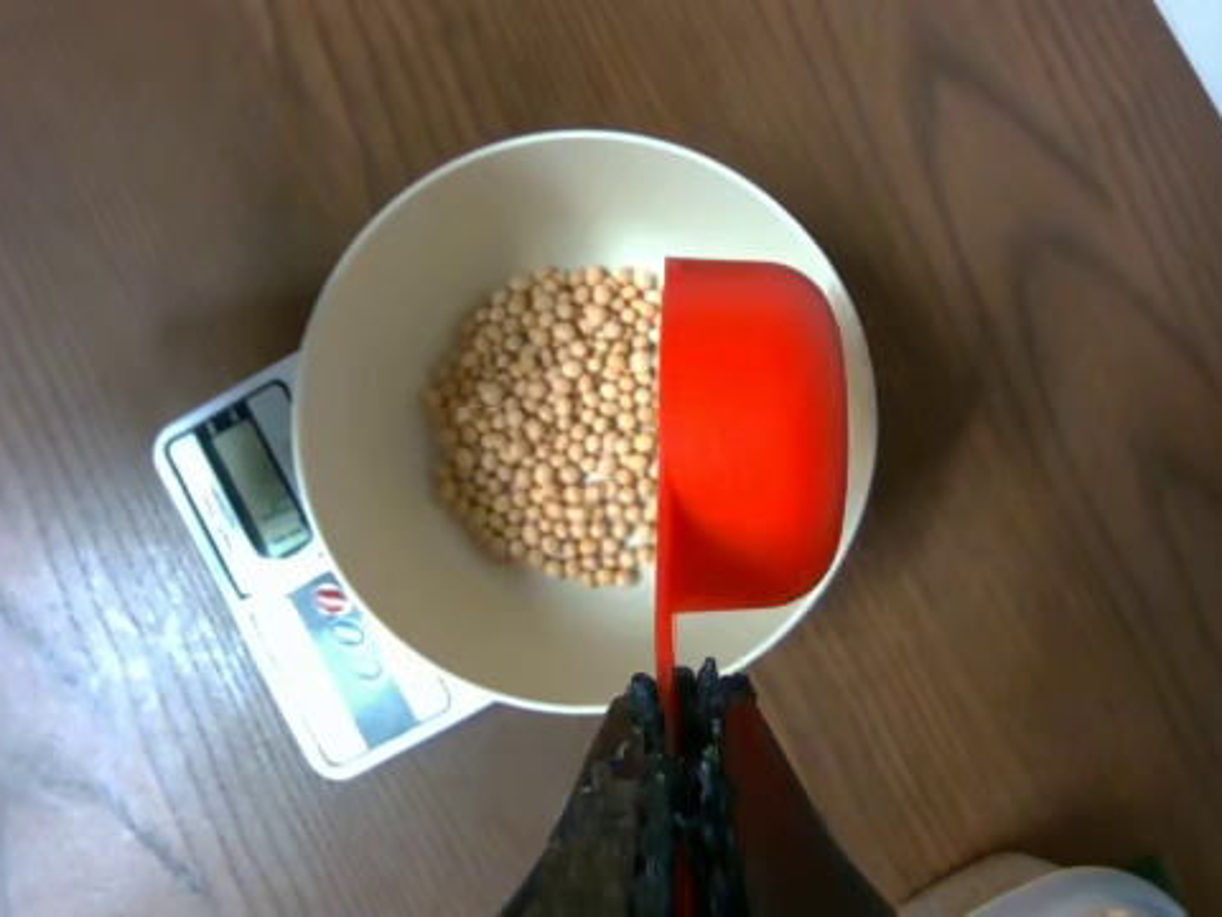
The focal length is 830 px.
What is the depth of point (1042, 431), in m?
0.35
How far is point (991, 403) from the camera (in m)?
0.35
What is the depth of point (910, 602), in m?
0.34
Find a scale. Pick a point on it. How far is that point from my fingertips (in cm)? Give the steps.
Where the fingertips would meet: at (655, 758), depth ≈ 9.5 cm
Scale: at (367, 701), depth ≈ 31.1 cm
Forward = object depth − fingertip depth = 31.1 − 9.5 = 21.6 cm
Right of the fingertips ≈ -10.9 cm
Down from the fingertips ≈ 5.9 cm
Straight-line distance = √(forward² + right² + down²) = √(21.6² + (-10.9)² + 5.9²) = 24.9 cm
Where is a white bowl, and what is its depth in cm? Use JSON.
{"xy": [566, 199], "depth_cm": 26.5}
